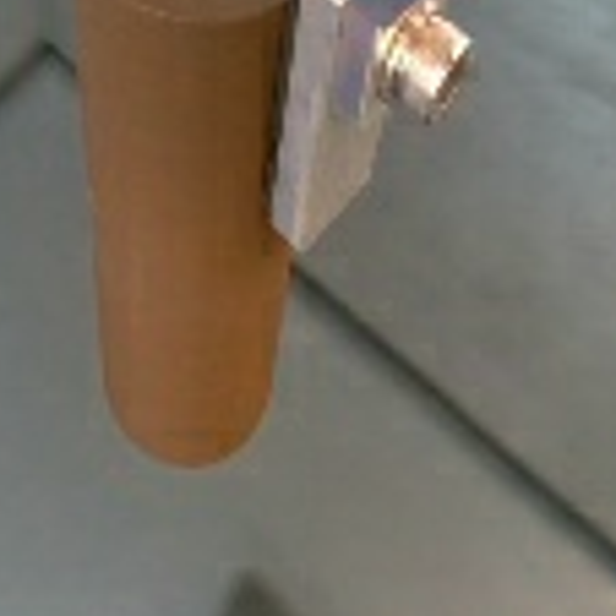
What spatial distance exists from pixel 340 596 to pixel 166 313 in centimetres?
24.4

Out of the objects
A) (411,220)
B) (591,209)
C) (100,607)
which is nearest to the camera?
(100,607)

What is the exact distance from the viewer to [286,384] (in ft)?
1.374

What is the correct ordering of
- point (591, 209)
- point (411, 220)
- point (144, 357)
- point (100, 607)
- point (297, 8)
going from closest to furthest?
point (297, 8), point (144, 357), point (100, 607), point (591, 209), point (411, 220)

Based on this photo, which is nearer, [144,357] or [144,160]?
[144,160]

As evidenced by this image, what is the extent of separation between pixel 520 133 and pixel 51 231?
0.233 m

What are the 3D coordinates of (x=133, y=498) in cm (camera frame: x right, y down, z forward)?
(-7.9, 6.5, 38.3)

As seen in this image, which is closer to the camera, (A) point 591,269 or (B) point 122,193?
(B) point 122,193

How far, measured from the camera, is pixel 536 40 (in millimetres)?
390

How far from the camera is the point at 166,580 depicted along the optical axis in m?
0.370

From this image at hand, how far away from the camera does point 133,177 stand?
135mm

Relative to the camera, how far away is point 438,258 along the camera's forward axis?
41.3 centimetres

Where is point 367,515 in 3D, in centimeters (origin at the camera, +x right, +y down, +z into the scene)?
(2.5, 6.9, 39.6)

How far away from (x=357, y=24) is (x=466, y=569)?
30.8 cm

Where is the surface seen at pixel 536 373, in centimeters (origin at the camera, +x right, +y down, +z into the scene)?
(9.9, 2.1, 40.2)

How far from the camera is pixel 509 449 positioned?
41.2 cm

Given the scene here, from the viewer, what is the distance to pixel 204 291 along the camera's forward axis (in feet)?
0.497

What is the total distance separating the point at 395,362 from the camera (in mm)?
431

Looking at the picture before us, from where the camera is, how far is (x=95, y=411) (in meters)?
0.399

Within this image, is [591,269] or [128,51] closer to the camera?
[128,51]

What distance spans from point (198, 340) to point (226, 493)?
0.238m

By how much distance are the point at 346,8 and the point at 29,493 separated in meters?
0.311

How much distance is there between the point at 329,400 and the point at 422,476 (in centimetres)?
4.9
